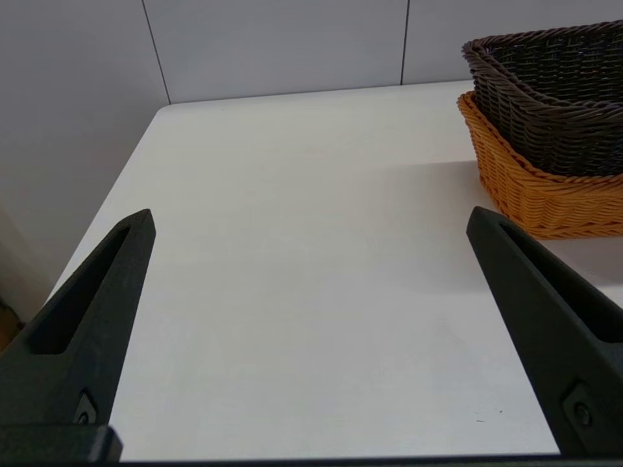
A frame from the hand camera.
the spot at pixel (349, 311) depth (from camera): 35.9 centimeters
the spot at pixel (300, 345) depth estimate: 33.3 centimeters
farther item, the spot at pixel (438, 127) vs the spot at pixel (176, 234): The spot at pixel (438, 127)
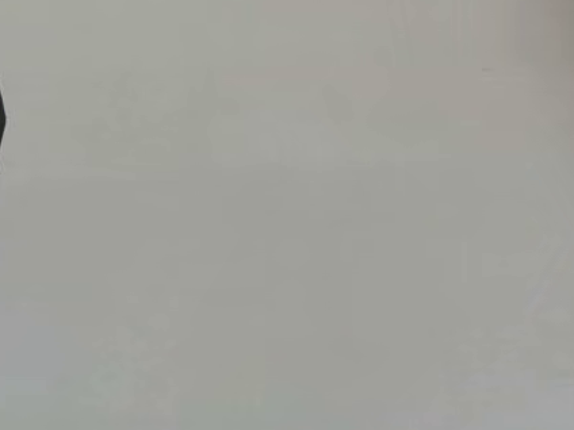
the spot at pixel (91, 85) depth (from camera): 46.0 centimeters
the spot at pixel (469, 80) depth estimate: 44.7 centimeters
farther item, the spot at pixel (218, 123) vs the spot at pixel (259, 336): The spot at pixel (218, 123)
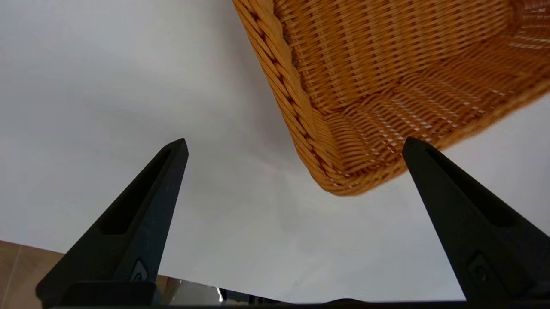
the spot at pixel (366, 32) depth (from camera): 24.9 centimeters
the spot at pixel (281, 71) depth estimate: 16.5 centimeters
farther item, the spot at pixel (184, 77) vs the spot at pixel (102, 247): The spot at pixel (184, 77)
